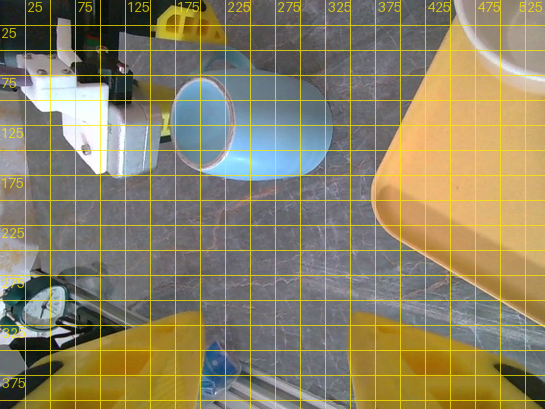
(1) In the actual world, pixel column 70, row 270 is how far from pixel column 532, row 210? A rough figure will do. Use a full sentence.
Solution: The straight-line distance between pixel column 70, row 270 and pixel column 532, row 210 is 65 cm.
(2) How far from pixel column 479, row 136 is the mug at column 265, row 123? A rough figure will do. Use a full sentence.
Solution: The distance of the mug at column 265, row 123 from pixel column 479, row 136 is about 13 cm.
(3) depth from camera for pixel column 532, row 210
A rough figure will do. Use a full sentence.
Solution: Judging by eye, pixel column 532, row 210 is 20 cm from the camera.
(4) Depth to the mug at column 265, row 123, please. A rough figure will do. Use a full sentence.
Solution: From the viewpoint of this photo, the mug at column 265, row 123 is 21 cm away.
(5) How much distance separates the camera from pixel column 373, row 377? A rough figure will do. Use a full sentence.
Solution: Pixel column 373, row 377 appears at a camera distance of 7 cm.
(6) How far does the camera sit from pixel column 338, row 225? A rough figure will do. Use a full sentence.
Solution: The distance from the camera to pixel column 338, row 225 is 27 cm.
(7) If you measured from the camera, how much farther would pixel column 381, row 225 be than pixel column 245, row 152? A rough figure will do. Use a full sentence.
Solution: How much farther pixel column 381, row 225 is than pixel column 245, row 152 from the camera: 3 cm.
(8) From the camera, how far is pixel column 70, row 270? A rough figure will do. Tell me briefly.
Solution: Pixel column 70, row 270 is at a depth of 58 cm.
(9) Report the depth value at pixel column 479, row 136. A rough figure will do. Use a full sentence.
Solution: Pixel column 479, row 136 appears at a camera distance of 21 cm.
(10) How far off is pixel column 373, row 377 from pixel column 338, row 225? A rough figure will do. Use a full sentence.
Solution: Pixel column 338, row 225 and pixel column 373, row 377 are 21 cm apart.
